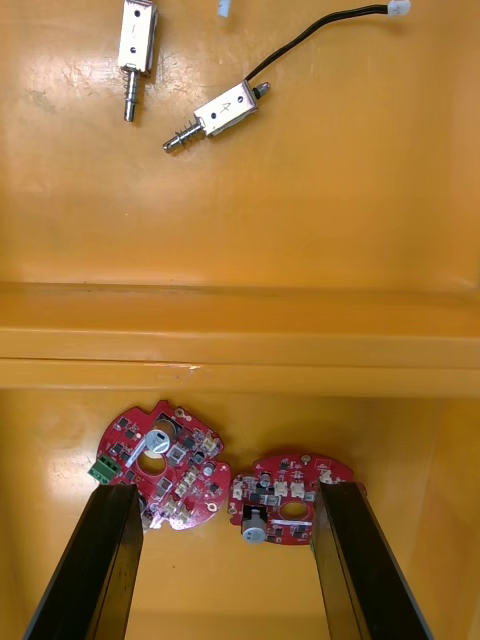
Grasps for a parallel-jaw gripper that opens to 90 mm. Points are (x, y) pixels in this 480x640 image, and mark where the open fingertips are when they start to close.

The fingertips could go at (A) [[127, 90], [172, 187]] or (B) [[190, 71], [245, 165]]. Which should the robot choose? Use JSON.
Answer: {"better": "B", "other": "slips"}

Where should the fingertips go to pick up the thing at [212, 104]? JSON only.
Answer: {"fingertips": [[199, 86], [234, 152]]}

